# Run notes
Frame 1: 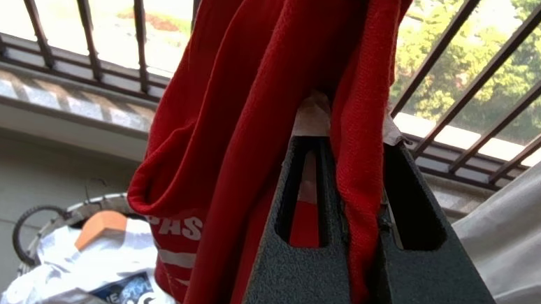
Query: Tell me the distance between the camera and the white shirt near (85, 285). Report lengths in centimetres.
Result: The depth is 94.1 cm.
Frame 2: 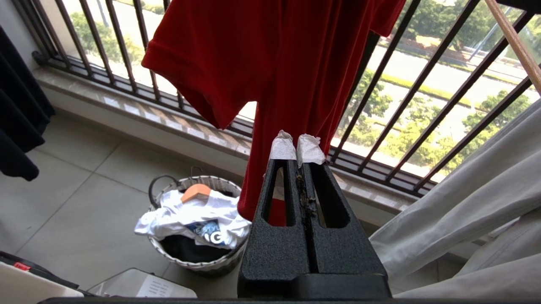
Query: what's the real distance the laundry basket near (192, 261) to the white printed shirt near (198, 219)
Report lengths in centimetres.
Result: Estimated: 13.5 cm.
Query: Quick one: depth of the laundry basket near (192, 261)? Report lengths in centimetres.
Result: 87.6 cm or so.
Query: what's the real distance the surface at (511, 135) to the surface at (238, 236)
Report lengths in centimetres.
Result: I get 74.2 cm.
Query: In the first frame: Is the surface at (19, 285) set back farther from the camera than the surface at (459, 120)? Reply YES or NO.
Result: NO
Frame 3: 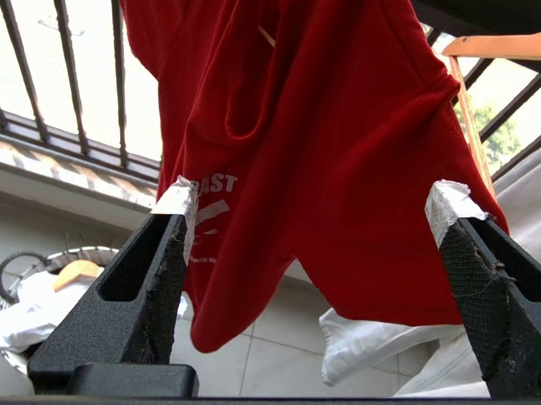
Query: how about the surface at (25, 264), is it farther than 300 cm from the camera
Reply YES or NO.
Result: NO
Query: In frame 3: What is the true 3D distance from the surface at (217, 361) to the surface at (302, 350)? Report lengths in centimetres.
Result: The distance is about 27.9 cm.
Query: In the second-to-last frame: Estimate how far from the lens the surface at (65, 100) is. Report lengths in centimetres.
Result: The camera is 143.1 cm from the surface at (65, 100).
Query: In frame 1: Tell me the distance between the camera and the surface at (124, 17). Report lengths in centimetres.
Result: Its depth is about 105.9 cm.
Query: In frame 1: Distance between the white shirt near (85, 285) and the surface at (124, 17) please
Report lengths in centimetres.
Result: My estimate is 58.8 cm.
